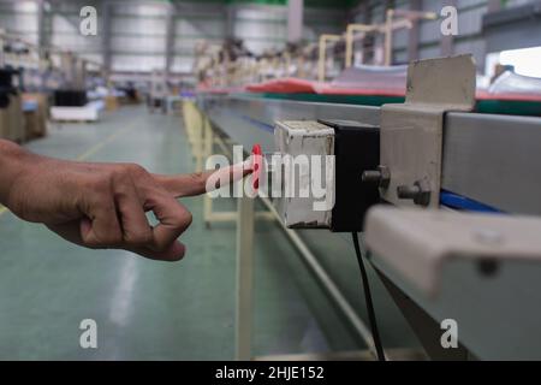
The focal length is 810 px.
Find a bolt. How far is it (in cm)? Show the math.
Pixel: (415, 194)
Edge pixels: (397, 189), (429, 197)
Apparent span = √((429 - 397)² + (197 - 189)²) = 33 px
Real span ≈ 2.3 cm
Depth = focal length · real span / apparent span = 810 · 2.3 / 33 = 56.5 cm
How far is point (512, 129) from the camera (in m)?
0.477
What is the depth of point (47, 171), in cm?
59.3
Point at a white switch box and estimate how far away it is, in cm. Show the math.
Pixel: (305, 173)
Edge pixels: (303, 120), (308, 227)
Apparent span = √((308 - 303)² + (227 - 120)²) = 107 px
Real span ≈ 8.4 cm
Depth = focal length · real span / apparent span = 810 · 8.4 / 107 = 63.6 cm
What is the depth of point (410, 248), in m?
0.385
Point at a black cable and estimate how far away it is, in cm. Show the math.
Pixel: (368, 301)
Edge pixels: (354, 231), (381, 360)
Apparent span = √((381 - 354)² + (360 - 231)²) = 132 px
Real span ≈ 11.6 cm
Depth = focal length · real span / apparent span = 810 · 11.6 / 132 = 71.2 cm
